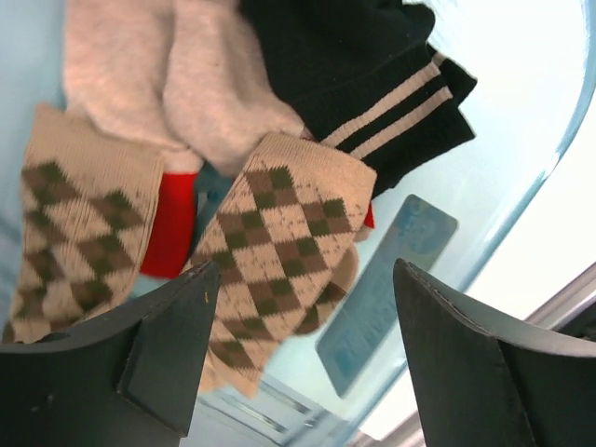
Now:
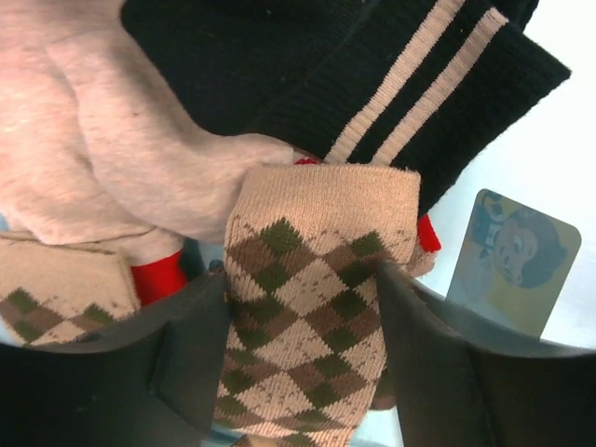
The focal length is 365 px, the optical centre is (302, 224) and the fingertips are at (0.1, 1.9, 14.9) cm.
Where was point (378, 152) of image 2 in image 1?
[355, 149]
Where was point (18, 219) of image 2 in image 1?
[82, 105]
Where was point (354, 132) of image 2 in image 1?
[345, 131]
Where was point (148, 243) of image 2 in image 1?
[179, 158]
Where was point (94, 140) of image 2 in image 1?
[177, 71]
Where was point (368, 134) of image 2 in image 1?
[353, 135]
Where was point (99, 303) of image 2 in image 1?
[124, 190]
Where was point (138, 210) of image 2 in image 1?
[184, 131]
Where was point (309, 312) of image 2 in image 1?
[279, 241]
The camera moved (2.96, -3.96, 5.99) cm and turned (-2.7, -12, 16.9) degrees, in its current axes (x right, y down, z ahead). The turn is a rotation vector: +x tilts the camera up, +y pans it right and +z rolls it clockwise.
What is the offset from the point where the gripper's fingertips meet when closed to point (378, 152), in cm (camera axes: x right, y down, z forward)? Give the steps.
In image 1: (355, 149)
Lens distortion: small
With the camera's turn undone = (355, 149) rotated by (2.7, 12, -16.9) degrees = (408, 102)
Disparity in y = 102 − 152 = -50 px
Pixels from centre = 102 − 224 = -122 px
Depth = (focal length × move down − pixels from centre × move ahead) ÷ disparity = (365 × (-3.96) − (-122) × 5.99) ÷ (-50) = (-1445.4 − (-730.78)) ÷ (-50) = -714.62 ÷ (-50) = 14.3 cm
Right of the camera = (x − centre x) × depth ÷ focal length = (378 − 302) × 14.3 ÷ 365 = 3.0 cm
Down from the camera = (y − centre y) × depth ÷ focal length = (152 − 224) × 14.3 ÷ 365 = -2.8 cm
From the fingertips = (right, down, depth) − fingertips = (3.0, -2.8, 14.3) − (0.1, 1.9, 14.9) = (2.9, -4.7, -0.6) cm
Between the fingers? no
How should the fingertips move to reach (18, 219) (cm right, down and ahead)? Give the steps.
In image 1: (82, 105)
Lens distortion: small
With the camera's turn undone = (82, 105) rotated by (2.7, 12, -16.9) degrees = (149, 152)
Disparity in x = 149 − 18 = 131 px
Pixels from centre = 149 − 302 = -153 px
Depth = (focal length × move right − pixels from centre × move ahead) ÷ disparity = (365 × 2.96 − (-153) × 5.99) ÷ 131 = (1080.4 − (-916.47)) ÷ 131 = 1996.87 ÷ 131 = 15.2 cm
Right of the camera ≈ -12.0 cm
Down from the camera ≈ -0.2 cm
From the fingertips = (right, down, depth) − fingertips = (-12.0, -0.2, 15.2) − (0.1, 1.9, 14.9) = (-12.1, -2.1, 0.3) cm
Between the fingers? no
